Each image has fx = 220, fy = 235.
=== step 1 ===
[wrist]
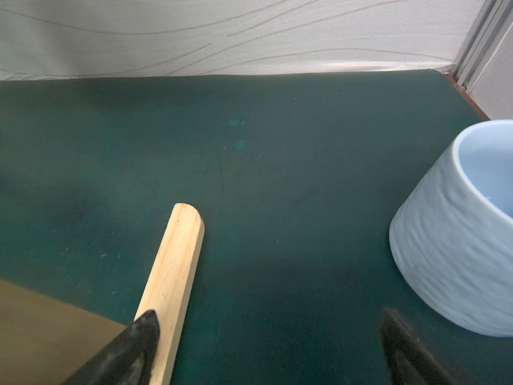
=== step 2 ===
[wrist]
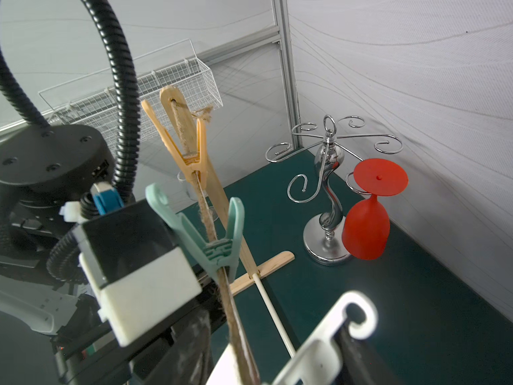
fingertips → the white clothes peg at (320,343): 1.1 inches
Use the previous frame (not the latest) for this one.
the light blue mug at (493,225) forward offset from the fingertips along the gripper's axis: 1.2 inches
